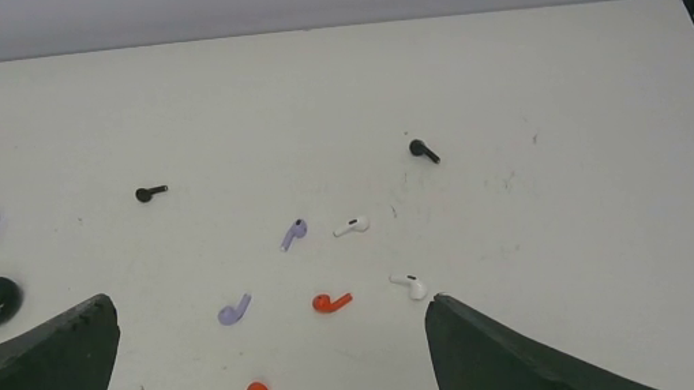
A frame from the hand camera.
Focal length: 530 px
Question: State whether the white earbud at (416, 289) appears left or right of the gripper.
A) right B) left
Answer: A

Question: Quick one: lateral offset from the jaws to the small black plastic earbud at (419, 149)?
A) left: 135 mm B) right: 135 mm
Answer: B

